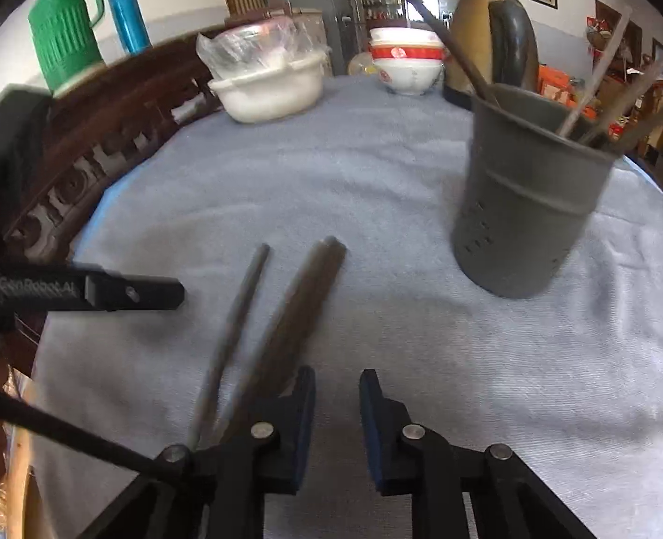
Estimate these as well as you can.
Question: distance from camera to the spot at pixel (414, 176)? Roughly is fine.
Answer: It's 0.23 meters away.

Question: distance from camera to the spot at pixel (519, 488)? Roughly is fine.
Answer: It's 0.04 meters away.

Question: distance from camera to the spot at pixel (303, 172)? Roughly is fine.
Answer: It's 0.26 meters away.

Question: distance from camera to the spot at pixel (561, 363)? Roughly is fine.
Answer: It's 0.11 meters away.

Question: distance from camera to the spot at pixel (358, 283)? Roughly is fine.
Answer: It's 0.17 meters away.

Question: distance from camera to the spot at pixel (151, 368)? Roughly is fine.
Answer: It's 0.14 meters away.

